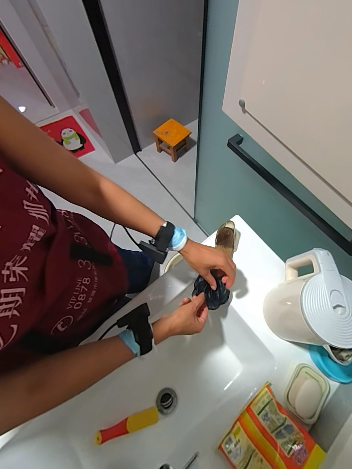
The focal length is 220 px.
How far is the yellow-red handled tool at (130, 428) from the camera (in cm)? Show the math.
Opposite edges: (94, 438), (158, 413)
Real span parallel to the image plane ≈ 18.1 cm
Span in pixels = √((158 - 94)² + (438 - 413)²) = 69 px
Depth = focal length × real span / span in pixels = 220 × 18.1 / 69 = 57.7 cm
